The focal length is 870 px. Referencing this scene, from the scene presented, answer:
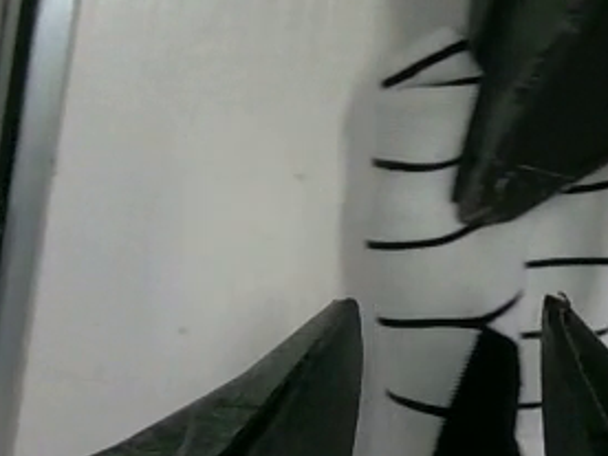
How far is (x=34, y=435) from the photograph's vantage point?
19.8 cm

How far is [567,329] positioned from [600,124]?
49mm

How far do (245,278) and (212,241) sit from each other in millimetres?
11

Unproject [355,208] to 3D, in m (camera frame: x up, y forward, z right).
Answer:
(0.004, 0.192, 0.012)

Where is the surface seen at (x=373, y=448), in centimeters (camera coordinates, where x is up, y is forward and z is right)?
(-5.0, 20.0, 1.6)

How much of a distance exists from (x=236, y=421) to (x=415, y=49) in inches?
4.42

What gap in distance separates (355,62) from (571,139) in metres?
0.053

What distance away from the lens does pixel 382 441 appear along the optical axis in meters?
0.200

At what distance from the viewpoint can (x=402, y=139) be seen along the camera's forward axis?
0.189 m

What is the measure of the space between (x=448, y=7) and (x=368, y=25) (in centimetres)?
1.8

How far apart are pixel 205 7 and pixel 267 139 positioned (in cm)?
3.0

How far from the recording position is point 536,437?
7.91 inches

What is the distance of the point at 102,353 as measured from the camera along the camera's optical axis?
19.6cm

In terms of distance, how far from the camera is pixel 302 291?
19.5cm

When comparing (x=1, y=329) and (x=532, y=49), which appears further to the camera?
(x=1, y=329)

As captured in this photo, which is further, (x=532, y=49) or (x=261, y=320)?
(x=261, y=320)

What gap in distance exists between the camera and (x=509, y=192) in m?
0.168

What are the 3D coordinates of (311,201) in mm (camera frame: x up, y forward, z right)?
(6, 192, 2)

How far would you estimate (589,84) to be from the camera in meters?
0.146

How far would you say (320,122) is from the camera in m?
0.190

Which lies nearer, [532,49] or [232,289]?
[532,49]
